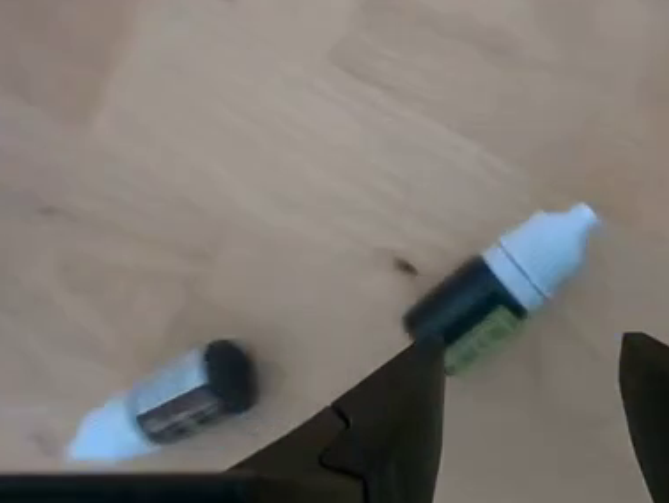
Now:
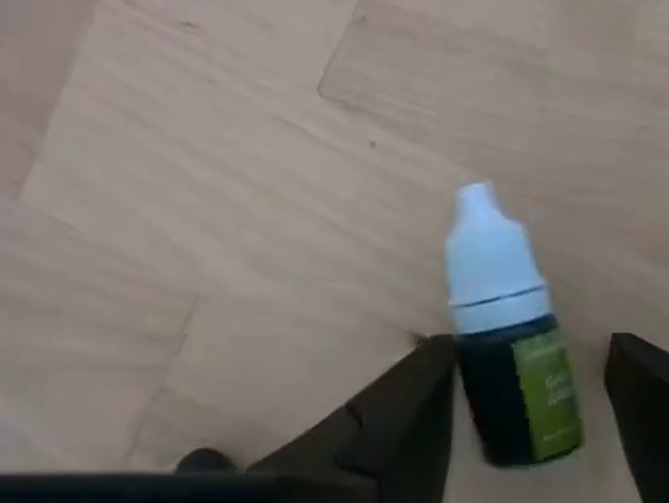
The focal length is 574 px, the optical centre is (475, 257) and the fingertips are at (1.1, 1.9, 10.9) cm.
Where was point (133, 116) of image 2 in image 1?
[182, 71]
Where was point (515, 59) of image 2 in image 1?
[492, 42]
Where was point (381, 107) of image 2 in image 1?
[381, 75]
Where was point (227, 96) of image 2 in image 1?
[258, 59]
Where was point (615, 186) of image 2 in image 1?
[569, 149]
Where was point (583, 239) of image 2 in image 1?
[543, 190]
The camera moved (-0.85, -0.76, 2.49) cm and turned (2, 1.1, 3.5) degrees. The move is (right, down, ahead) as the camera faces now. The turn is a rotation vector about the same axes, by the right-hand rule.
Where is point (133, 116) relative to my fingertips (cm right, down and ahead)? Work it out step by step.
Match in image 1: (182, 71)
Lens distortion: small
With the camera's turn undone = (182, 71) rotated by (-2, -1.1, -3.5) degrees = (161, 110)
Parallax in x = 161 - 133 = 28 px
Pixels from centre = 161 - 475 = -314 px
Depth = (focal length · move right - pixels from centre · move ahead) / parallax = (574 · (-0.85) - (-314) · 2.49) / 28 = (-487.9 - (-781.86)) / 28 = 293.96 / 28 = 10.5 cm
Right of the camera = (x - centre x) · depth / focal length = (133 - 475) · 10.5 / 574 = -6.3 cm
Down from the camera = (y - centre y) · depth / focal length = (116 - 257) · 10.5 / 574 = -2.6 cm
From the fingertips = (right, down, depth) - fingertips = (-6.3, -2.6, 10.5) - (1.1, 1.9, 10.9) = (-7.4, -4.5, -0.4) cm
Would the fingertips close on that exact spot? no
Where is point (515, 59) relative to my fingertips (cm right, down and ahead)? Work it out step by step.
Match in image 1: (492, 42)
Lens distortion: small
With the camera's turn undone = (492, 42) rotated by (-2, -1.1, -3.5) degrees = (468, 64)
Parallax in x = 468 - 515 = -47 px
Pixels from centre = 468 - 475 = -7 px
Depth = (focal length · move right - pixels from centre · move ahead) / parallax = (574 · (-0.85) - (-7) · 2.49) / (-47) = (-487.9 - (-17.43)) / (-47) = -470.47 / (-47) = 10.0 cm
Right of the camera = (x - centre x) · depth / focal length = (515 - 475) · 10.0 / 574 = 0.7 cm
Down from the camera = (y - centre y) · depth / focal length = (59 - 257) · 10.0 / 574 = -3.4 cm
From the fingertips = (right, down, depth) - fingertips = (0.7, -3.4, 10.0) - (1.1, 1.9, 10.9) = (-0.4, -5.3, -0.9) cm
Would the fingertips close on that exact spot? no
